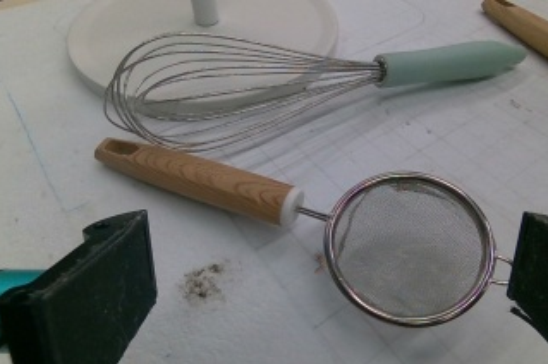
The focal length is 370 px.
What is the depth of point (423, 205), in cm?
18.0
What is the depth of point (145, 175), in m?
0.199
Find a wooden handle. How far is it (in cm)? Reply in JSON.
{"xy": [246, 193], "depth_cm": 17.7}
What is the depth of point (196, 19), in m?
0.288
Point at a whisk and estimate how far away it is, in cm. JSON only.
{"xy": [207, 90], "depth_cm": 24.2}
